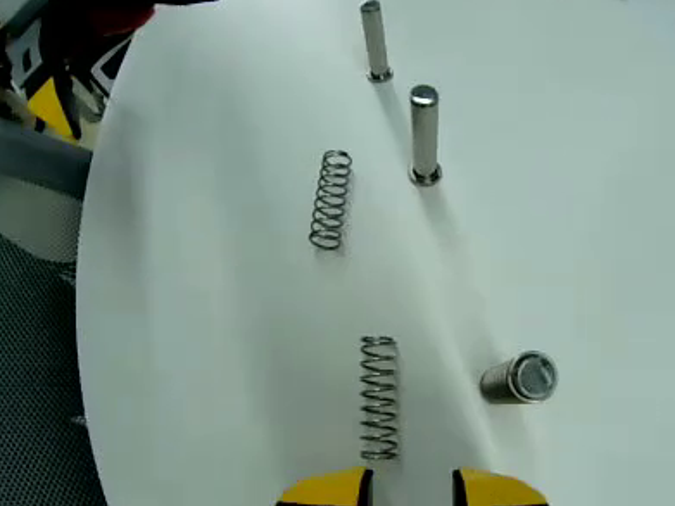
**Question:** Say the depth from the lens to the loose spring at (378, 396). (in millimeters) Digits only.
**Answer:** 145

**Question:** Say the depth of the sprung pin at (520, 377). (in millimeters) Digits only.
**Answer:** 88

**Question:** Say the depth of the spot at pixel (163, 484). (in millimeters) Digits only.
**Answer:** 151

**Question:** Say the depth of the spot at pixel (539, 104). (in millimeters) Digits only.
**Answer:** 188

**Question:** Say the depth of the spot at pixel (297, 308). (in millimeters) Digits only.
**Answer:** 169

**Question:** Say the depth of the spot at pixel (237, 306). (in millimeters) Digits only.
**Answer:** 177

